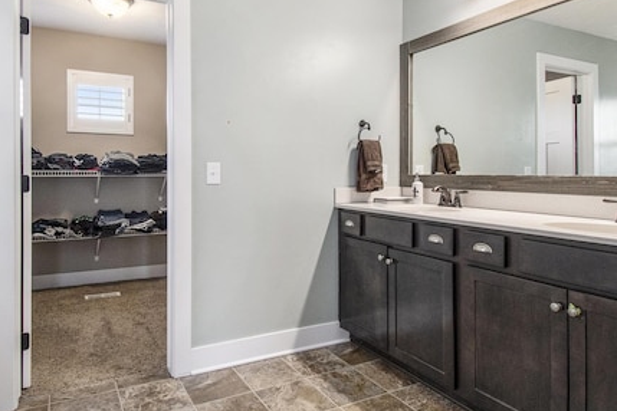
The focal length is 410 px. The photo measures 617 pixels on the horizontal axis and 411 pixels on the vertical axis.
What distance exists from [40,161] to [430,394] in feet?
11.6

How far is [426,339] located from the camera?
218 cm

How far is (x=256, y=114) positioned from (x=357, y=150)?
2.53 feet

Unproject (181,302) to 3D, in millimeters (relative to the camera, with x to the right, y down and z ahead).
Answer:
(-702, 527, 2276)

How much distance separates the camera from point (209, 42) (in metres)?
2.26

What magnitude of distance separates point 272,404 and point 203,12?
2.10 m

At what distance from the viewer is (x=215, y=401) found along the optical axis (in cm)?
208

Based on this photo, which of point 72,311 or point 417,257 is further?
point 72,311

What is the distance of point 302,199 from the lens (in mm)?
2664

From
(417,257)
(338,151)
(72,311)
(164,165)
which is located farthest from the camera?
(164,165)

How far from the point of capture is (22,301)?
2013 mm

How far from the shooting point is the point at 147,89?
14.0 feet

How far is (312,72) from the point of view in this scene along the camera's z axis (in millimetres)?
2627

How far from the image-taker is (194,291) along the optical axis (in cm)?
234

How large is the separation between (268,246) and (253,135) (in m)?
0.68

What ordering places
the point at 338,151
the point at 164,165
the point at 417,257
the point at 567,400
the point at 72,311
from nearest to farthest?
the point at 567,400 < the point at 417,257 < the point at 338,151 < the point at 72,311 < the point at 164,165

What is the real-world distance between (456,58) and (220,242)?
1.90 metres

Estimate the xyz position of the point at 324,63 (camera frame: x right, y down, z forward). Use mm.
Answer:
(98, -933, 2667)

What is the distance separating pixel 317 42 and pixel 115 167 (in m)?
2.33

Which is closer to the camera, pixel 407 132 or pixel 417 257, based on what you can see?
pixel 417 257

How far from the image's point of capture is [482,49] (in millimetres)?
2546

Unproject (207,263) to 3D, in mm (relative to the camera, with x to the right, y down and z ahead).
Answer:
(-583, 327, 2365)
